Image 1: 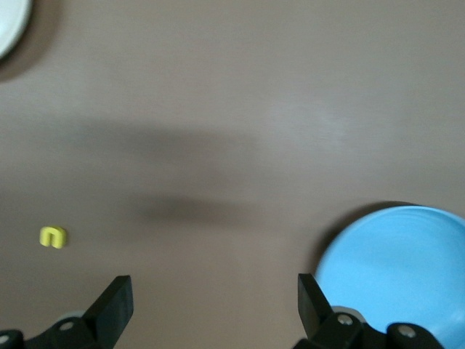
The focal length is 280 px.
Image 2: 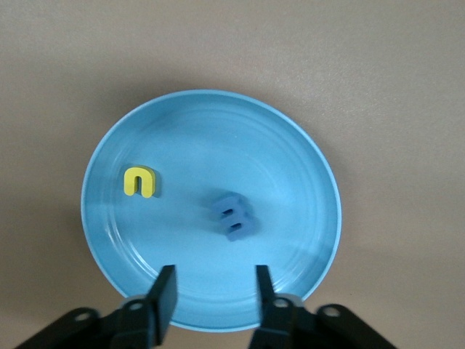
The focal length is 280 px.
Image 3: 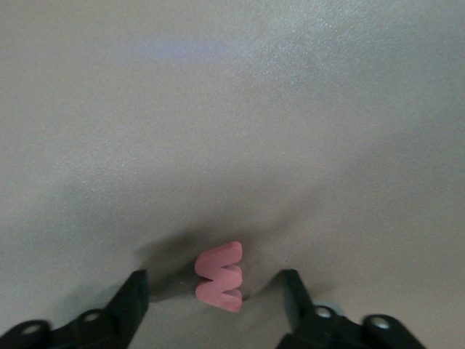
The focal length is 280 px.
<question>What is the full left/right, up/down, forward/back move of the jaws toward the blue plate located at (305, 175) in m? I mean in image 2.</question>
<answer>Right: 0.065 meters / up: 0.054 meters / forward: 0.056 meters.</answer>
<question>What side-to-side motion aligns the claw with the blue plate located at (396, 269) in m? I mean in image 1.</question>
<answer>Right: 0.203 meters.</answer>
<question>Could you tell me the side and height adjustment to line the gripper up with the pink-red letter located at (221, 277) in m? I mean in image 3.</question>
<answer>Right: 0.004 meters / up: 0.011 meters.</answer>
